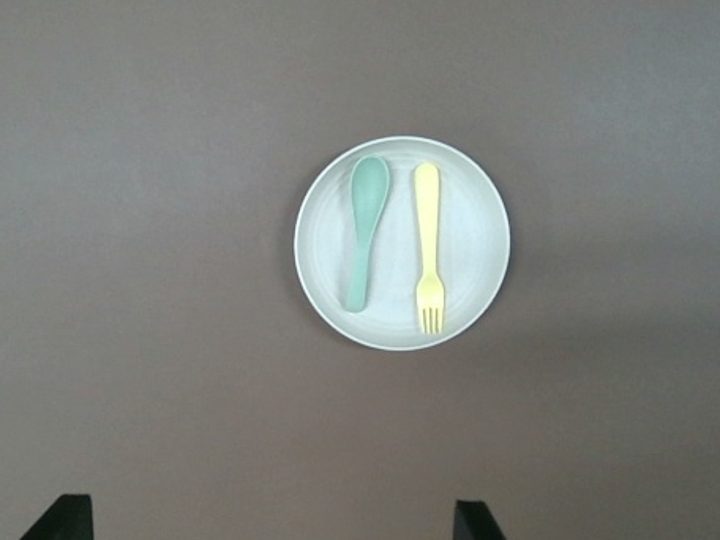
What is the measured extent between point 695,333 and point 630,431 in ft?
0.373

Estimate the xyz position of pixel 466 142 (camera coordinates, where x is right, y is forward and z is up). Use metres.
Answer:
(0.099, 0.591, 0.119)

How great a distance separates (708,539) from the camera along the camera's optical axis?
634mm

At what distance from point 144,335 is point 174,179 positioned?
6.25 inches

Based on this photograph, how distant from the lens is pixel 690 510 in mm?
630

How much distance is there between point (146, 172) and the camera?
0.584m

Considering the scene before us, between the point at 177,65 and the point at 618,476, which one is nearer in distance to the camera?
the point at 177,65

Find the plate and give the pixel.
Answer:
[472,240]

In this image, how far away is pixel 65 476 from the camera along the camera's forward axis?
61.1 centimetres

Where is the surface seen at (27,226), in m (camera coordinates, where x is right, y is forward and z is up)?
(-0.330, 0.585, 0.044)

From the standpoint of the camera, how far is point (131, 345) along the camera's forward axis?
1.968 ft

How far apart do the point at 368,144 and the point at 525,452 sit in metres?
0.342

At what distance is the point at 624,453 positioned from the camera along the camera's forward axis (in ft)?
2.045

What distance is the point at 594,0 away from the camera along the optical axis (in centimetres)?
58.1

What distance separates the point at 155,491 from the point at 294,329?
0.229 metres

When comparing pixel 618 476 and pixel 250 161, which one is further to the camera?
pixel 618 476

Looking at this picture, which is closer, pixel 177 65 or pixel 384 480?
pixel 177 65

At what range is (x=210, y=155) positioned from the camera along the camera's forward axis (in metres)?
0.585
